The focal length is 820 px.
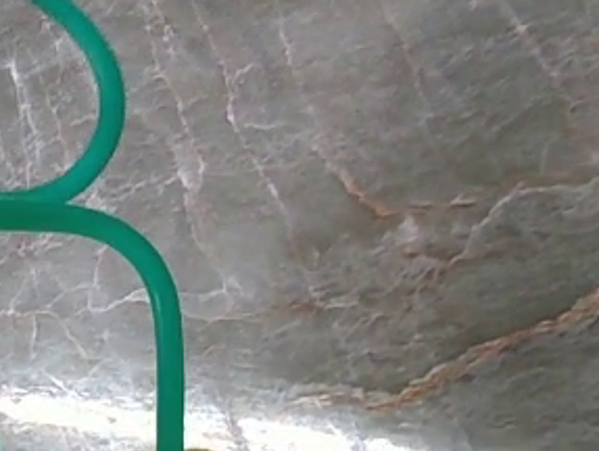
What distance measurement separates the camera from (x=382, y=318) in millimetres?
129

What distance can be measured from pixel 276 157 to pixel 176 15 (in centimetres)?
2.8

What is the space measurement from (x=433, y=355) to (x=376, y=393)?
0.42 inches

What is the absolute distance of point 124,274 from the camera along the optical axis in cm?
13.6

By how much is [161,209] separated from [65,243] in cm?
1.9

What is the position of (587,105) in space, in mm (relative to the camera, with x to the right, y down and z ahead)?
(39, -17, 119)

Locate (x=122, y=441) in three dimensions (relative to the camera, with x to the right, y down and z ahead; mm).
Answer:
(-31, 38, 141)

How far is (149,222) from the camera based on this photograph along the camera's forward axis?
0.134 metres

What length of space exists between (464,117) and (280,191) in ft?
0.096

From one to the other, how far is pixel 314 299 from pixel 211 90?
0.037m

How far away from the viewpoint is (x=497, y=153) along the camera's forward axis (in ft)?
0.400

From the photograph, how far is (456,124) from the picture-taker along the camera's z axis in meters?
0.122

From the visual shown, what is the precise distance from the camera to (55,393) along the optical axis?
0.468ft

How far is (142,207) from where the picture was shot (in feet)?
0.438

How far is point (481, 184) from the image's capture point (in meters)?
0.123

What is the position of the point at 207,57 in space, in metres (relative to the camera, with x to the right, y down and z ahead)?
(-0.015, -0.027, 0.127)

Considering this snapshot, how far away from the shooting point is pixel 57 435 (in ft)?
0.472

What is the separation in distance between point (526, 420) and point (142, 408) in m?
0.061
